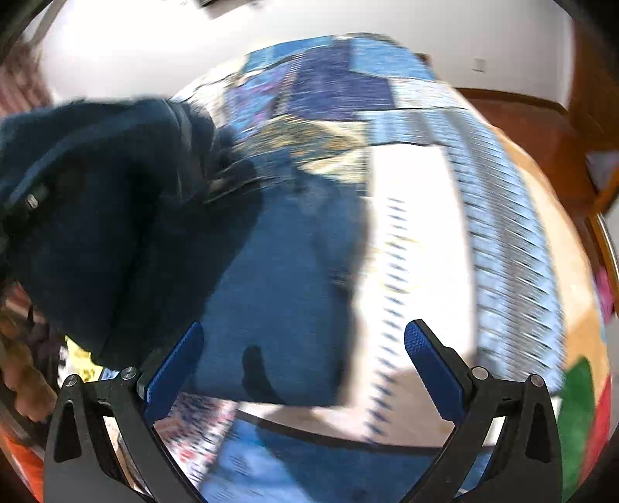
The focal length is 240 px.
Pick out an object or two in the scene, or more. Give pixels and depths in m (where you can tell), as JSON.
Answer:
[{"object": "bedspread", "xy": [503, 232], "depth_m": 0.147}, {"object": "dark denim", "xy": [89, 217]}, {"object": "jeans", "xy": [279, 279]}]

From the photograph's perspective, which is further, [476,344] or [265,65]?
[265,65]

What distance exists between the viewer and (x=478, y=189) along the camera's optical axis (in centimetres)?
17.6

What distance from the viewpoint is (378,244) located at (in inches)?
7.45

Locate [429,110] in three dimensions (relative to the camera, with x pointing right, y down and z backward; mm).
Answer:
(203, -232, -286)

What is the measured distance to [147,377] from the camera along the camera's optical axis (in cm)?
6.2

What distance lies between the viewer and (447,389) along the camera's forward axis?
64 mm

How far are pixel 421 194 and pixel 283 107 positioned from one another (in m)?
0.293

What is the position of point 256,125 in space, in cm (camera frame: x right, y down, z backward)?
(-7.6, -22.6, -36.2)

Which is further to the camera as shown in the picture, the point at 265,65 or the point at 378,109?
the point at 265,65

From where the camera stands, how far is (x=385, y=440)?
10.8 cm

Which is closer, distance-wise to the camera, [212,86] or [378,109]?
[378,109]

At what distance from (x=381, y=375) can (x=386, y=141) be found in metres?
0.263

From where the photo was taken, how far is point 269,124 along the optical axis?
33.6cm

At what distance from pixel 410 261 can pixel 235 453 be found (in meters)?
0.194

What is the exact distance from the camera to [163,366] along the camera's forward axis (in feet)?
0.231

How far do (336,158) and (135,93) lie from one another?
176.6 cm

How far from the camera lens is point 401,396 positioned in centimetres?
12.2
